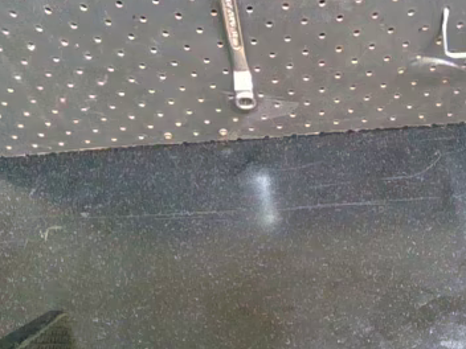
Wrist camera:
1. Sliding the camera sideways to centre the pegboard located at (46,38), which way should it move, left or right?
(A) right
(B) left
B
2. In the camera view, which side of the hook located at (449,53), right or left, faces toward the gripper?
(A) left
(B) right
A
3. From the camera's view, which side of the gripper, left or right, is the same side the hook located at (449,53) is on?
(A) right
(B) left
A
